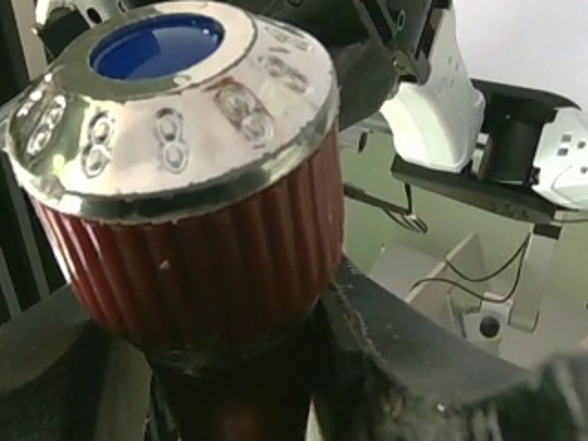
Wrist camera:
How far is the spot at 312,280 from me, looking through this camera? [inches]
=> 3.6
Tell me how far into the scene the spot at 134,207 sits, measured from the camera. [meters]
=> 0.074
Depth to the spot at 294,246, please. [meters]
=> 0.083
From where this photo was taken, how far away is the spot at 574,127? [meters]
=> 0.507
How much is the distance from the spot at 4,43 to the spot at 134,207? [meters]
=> 2.399
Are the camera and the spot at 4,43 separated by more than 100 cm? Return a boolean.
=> true
